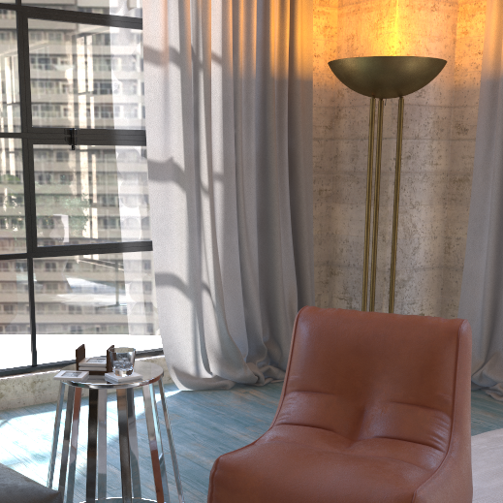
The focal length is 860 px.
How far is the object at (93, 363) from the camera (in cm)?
290.2
